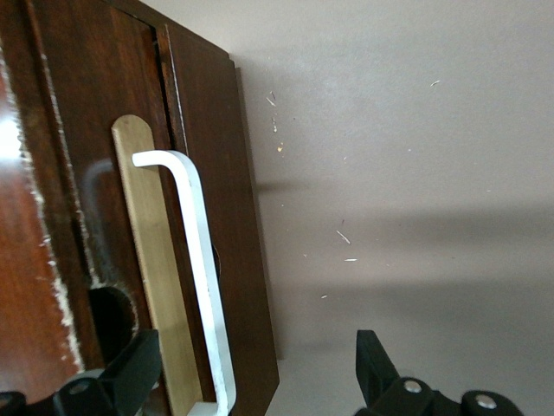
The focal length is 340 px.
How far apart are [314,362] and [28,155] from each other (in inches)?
12.31

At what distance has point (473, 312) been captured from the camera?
0.958ft

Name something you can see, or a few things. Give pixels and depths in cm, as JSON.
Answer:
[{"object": "handle", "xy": [202, 269], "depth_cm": 18.2}, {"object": "pale strip", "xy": [156, 277], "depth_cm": 19.0}]

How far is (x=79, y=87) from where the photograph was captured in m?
0.153

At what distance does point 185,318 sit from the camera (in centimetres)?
21.2

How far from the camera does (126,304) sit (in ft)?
0.566

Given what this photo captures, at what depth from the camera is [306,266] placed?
0.331m

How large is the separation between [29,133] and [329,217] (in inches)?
9.30

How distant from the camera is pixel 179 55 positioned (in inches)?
8.60

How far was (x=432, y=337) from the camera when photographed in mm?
307

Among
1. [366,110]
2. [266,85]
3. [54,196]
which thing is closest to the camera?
[54,196]

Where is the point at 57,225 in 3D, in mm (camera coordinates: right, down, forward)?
(-94, 6, 141)

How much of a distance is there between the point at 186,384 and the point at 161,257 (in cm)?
8.1

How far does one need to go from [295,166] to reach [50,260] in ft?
0.713

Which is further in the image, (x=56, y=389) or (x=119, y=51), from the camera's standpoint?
(x=119, y=51)

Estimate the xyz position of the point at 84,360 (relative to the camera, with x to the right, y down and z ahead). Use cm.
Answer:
(-8.7, 6.6, 14.8)

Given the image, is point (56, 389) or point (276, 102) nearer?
point (56, 389)

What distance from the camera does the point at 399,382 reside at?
10.7 cm
